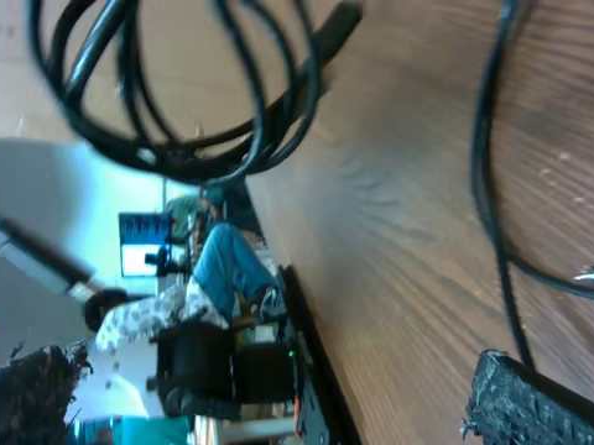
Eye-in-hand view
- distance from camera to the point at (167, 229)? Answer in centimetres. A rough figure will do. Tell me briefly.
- I'd say 268 cm.
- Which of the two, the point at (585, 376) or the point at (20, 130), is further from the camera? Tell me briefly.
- It's the point at (20, 130).
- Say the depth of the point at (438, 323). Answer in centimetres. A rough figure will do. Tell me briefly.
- I'd estimate 26 cm.
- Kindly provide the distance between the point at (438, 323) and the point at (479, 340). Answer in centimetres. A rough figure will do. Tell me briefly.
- Looks like 3 cm.
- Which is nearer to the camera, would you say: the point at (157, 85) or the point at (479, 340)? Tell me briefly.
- The point at (479, 340), by the look of it.
